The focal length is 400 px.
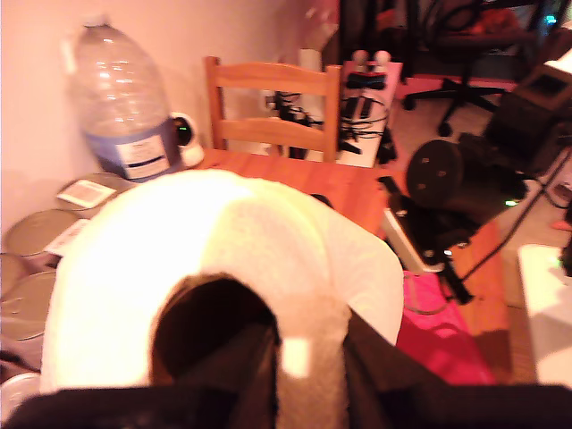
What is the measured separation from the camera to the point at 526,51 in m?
2.899

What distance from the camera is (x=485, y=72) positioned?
2.970 meters

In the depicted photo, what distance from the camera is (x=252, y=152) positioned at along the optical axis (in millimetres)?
1065

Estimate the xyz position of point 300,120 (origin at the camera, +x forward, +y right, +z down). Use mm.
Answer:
(1627, 34, -399)

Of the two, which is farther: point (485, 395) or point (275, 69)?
point (275, 69)

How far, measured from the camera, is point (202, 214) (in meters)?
0.104

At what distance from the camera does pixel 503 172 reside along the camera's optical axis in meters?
0.367

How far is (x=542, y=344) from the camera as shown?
535 mm

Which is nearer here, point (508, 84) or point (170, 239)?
point (170, 239)

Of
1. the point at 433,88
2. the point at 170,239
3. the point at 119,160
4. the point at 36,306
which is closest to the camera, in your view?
the point at 170,239

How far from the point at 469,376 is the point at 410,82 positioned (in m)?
2.799

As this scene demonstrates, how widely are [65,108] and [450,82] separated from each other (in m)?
2.711

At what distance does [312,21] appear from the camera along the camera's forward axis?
1747mm

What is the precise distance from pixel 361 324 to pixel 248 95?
48.06 inches

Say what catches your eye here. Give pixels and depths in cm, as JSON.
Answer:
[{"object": "wooden chair", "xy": [273, 102], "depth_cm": 164.9}, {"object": "black office chair", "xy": [465, 63], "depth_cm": 267.4}]

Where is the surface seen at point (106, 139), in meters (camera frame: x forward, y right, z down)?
(0.682, -0.311, -0.133)

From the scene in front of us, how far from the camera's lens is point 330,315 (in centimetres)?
9.8

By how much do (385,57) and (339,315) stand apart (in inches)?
88.31
